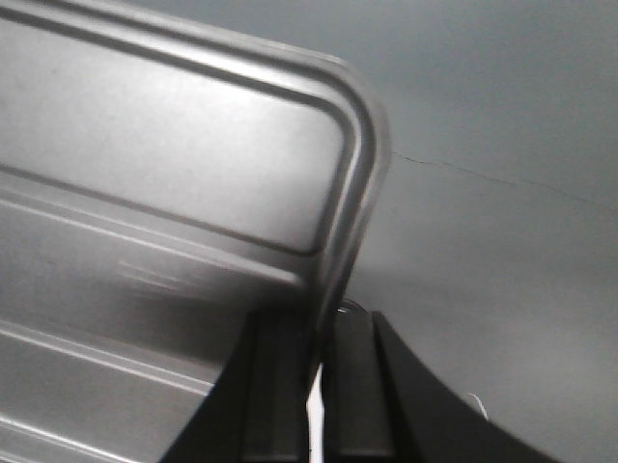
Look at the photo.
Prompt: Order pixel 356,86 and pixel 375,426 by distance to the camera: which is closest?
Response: Pixel 375,426.

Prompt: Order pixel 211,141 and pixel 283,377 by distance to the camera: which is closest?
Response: Pixel 283,377.

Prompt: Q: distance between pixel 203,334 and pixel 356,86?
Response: 7.6 cm.

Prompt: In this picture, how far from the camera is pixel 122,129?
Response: 11.6 cm.

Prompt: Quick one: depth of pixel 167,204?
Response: 11.9 cm.

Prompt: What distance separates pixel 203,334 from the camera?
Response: 12.9 cm.

